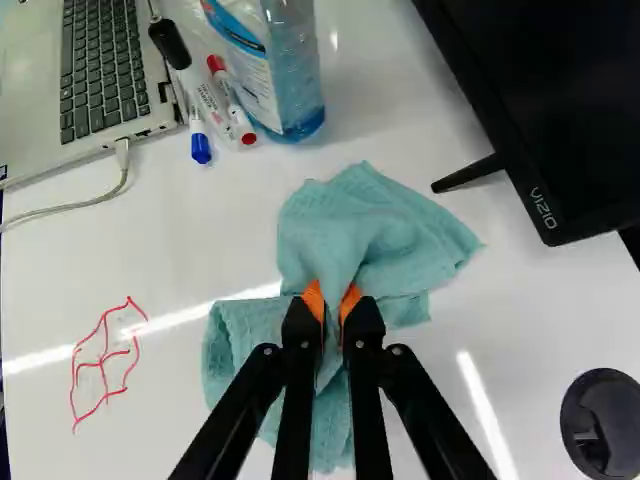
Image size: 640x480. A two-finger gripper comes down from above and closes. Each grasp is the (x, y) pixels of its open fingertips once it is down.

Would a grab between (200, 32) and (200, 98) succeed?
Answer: No

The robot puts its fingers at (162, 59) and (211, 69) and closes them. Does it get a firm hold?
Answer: Yes

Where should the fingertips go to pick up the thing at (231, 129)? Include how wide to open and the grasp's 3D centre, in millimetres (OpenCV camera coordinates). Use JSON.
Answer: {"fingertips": [[160, 80], [210, 54]], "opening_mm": 41, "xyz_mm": [-105, -133, 171]}

